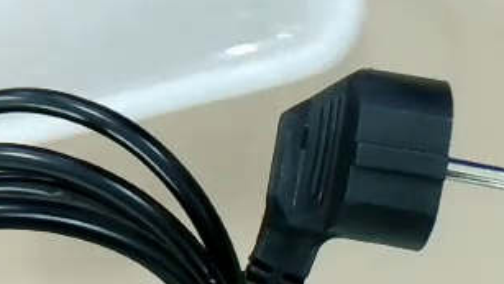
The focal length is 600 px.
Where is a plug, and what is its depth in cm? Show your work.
Position in the image: (360, 163)
Edges: (289, 111), (371, 242)
Span in pixels = √((371 − 289)² + (242 − 111)²) = 155 px
Actual span ≈ 3.0 cm
Depth = focal length × actual span ÷ span in pixels = 600 × 3.0 ÷ 155 = 11.6 cm
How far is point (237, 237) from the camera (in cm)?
38.5
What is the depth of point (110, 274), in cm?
39.7
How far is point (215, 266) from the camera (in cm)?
13.4
